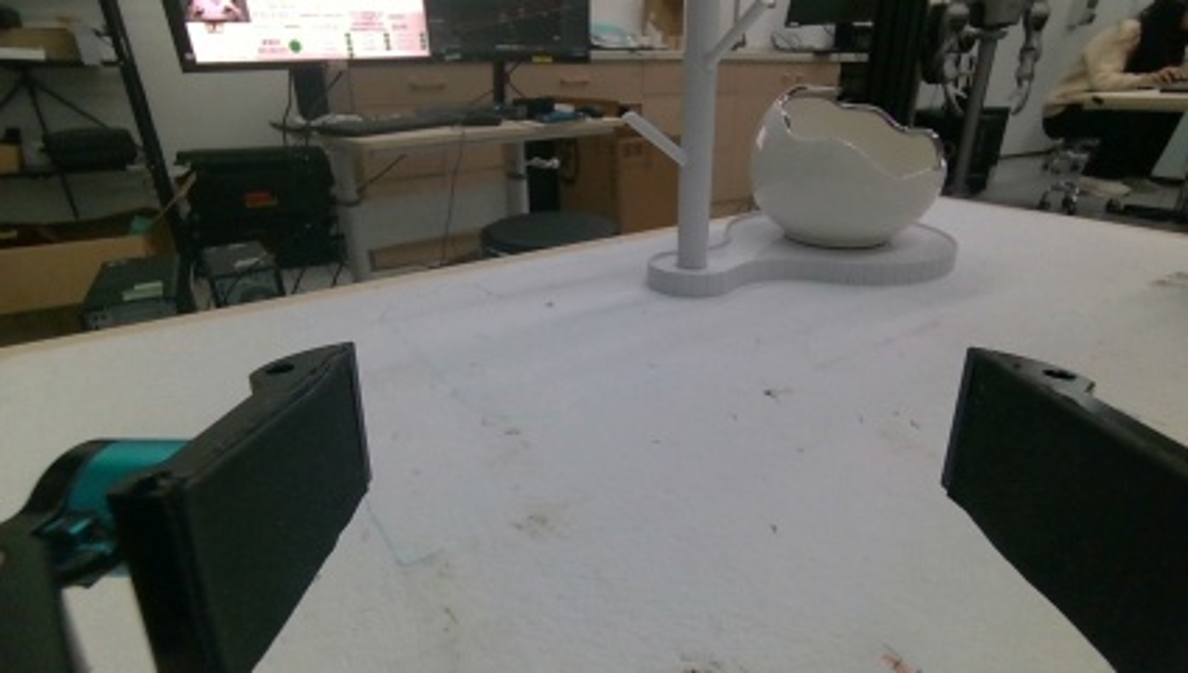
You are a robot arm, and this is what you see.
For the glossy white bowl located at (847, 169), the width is 4.9 inches.
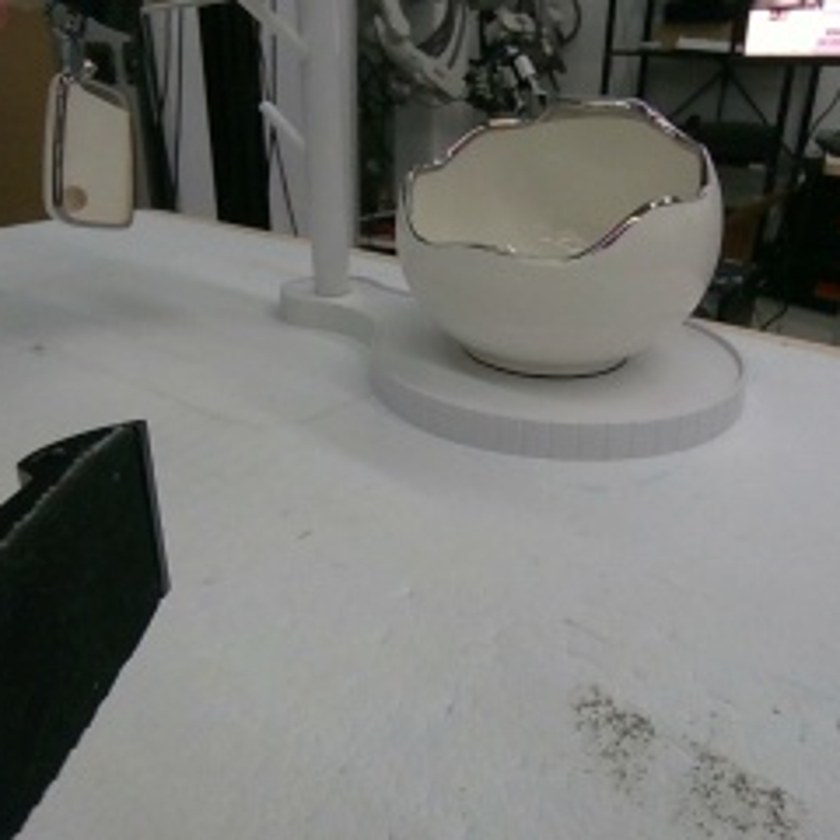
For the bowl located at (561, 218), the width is 4.8 inches.
